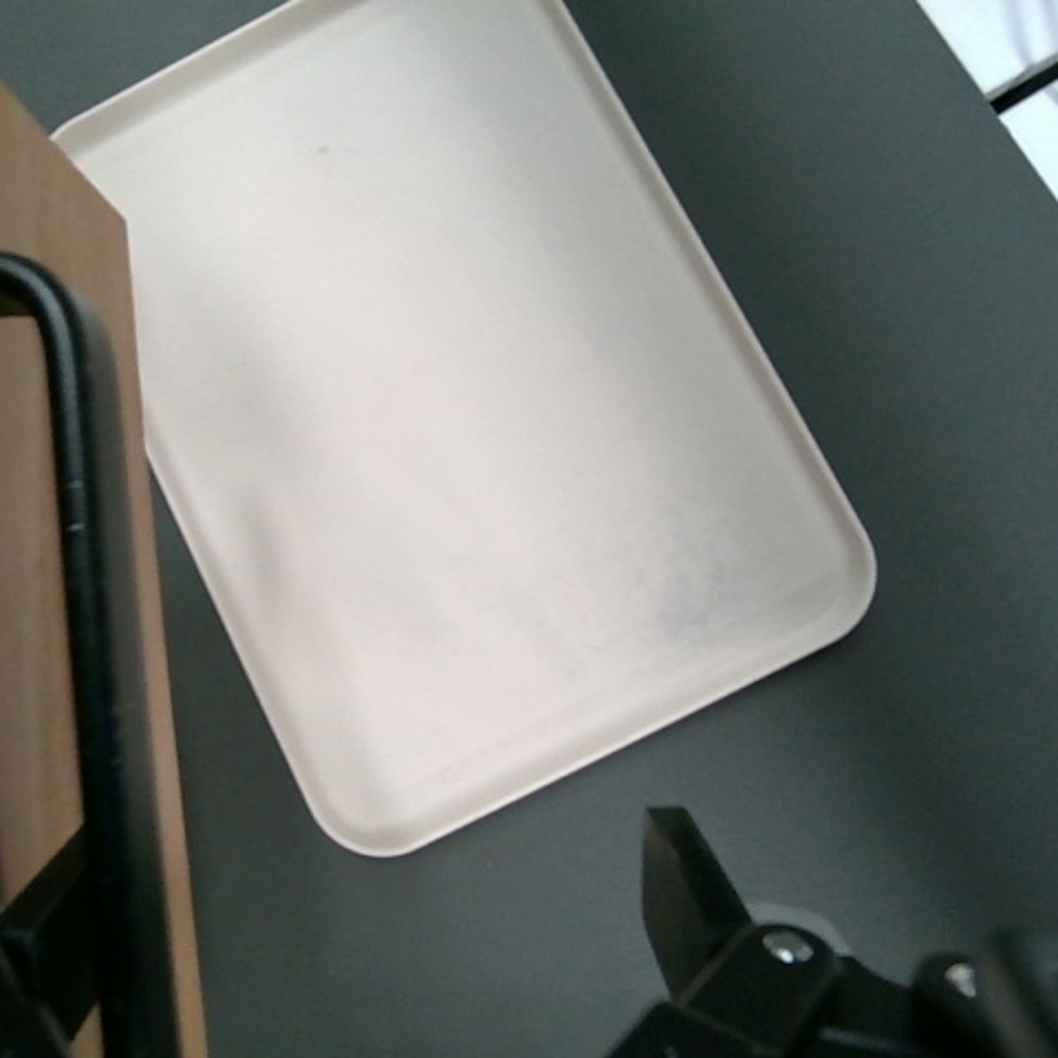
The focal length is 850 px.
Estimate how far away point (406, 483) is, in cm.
40.4
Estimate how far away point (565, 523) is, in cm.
39.4
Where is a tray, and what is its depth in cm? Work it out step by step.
Position in the image: (508, 501)
Edge pixels: (176, 515), (705, 251)
Size in pixels = √((705 − 176)² + (515 − 251)²) = 591 px
Real size ≈ 28.1 cm
Distance from the camera = focal length × real size ÷ size in pixels = 850 × 28.1 ÷ 591 = 40.4 cm
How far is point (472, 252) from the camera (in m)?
0.41
